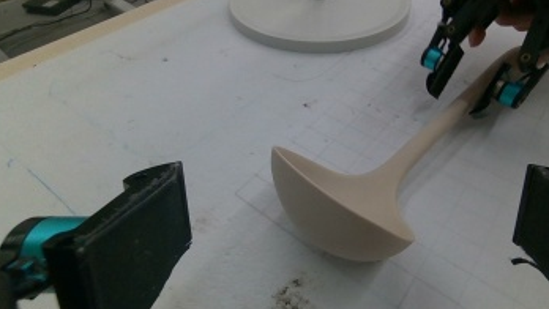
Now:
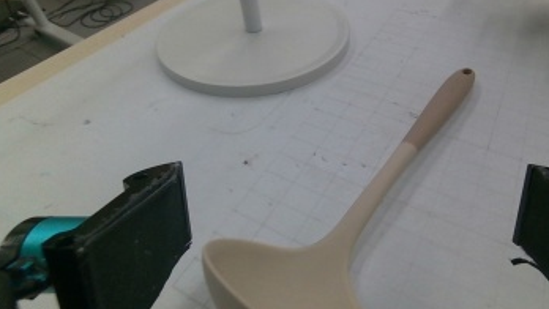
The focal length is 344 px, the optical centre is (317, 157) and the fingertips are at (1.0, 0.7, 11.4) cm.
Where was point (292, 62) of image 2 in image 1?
[354, 26]
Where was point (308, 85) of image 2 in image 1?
[367, 48]
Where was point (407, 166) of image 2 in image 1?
[454, 125]
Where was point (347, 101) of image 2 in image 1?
[404, 65]
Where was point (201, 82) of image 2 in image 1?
[268, 35]
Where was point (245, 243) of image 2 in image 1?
[306, 161]
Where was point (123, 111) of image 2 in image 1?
[197, 54]
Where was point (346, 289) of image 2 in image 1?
[392, 213]
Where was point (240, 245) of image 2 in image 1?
[301, 160]
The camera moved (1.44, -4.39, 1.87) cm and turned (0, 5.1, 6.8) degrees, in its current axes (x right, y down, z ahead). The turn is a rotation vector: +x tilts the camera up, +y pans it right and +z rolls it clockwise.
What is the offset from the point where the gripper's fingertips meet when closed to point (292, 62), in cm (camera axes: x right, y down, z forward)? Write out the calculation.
In image 1: (354, 26)
Lens distortion: small
Corrected for the turn = (354, 26) rotated by (0, -5.1, -6.8) degrees = (308, 25)
Shift in y = 25 - 62 = -37 px
Pixels from centre = 25 - 157 = -132 px
Depth = (focal length * move down - pixels from centre * move ahead) / shift = (344 * (-4.39) - (-132) * 1.87) / (-37) = (-1510.16 - (-246.84)) / (-37) = -1263.32 / (-37) = 34.1 cm
Right of the camera = (x - centre x) * depth / focal length = (292 - 317) * 34.1 / 344 = -2.5 cm
Down from the camera = (y - centre y) * depth / focal length = (62 - 157) * 34.1 / 344 = -9.4 cm
Offset = (right, down, depth) - fingertips = (-2.5, -9.4, 34.1) - (1.0, 0.7, 11.4) = (-3.5, -10.1, 22.7) cm
Between the fingers? no
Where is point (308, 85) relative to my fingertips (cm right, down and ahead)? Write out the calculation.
In image 1: (367, 48)
Lens distortion: small
Corrected for the turn = (367, 48) rotated by (0, -5.1, -6.8) degrees = (323, 45)
Shift in y = 45 - 85 = -40 px
Pixels from centre = 45 - 157 = -112 px
Depth = (focal length * move down - pixels from centre * move ahead) / shift = (344 * (-4.39) - (-112) * 1.87) / (-40) = (-1510.16 - (-209.44)) / (-40) = -1300.72 / (-40) = 32.5 cm
Right of the camera = (x - centre x) * depth / focal length = (308 - 317) * 32.5 / 344 = -0.9 cm
Down from the camera = (y - centre y) * depth / focal length = (85 - 157) * 32.5 / 344 = -6.8 cm
Offset = (right, down, depth) - fingertips = (-0.9, -6.8, 32.5) - (1.0, 0.7, 11.4) = (-1.9, -7.5, 21.1) cm
Between the fingers? no
